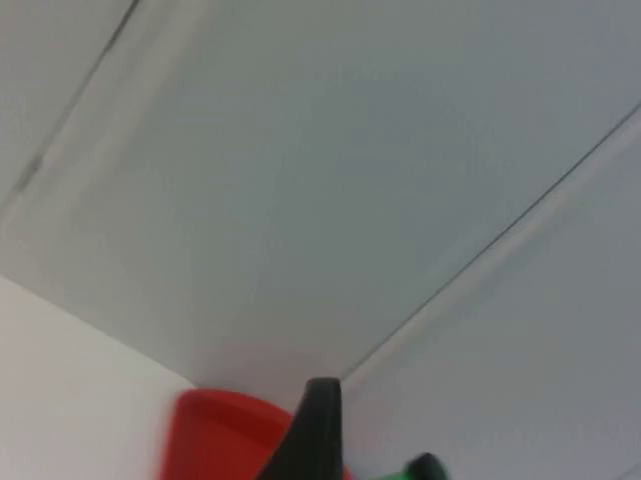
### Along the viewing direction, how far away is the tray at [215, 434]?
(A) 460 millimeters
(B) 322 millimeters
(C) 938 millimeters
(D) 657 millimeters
D

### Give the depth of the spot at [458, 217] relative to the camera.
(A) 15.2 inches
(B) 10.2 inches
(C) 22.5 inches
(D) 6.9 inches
C

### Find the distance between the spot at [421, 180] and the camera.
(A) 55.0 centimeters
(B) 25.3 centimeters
A

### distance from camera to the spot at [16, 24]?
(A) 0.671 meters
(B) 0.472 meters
B

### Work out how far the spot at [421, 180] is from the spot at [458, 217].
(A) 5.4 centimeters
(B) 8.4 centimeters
A

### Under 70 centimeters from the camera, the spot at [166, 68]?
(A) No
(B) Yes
B

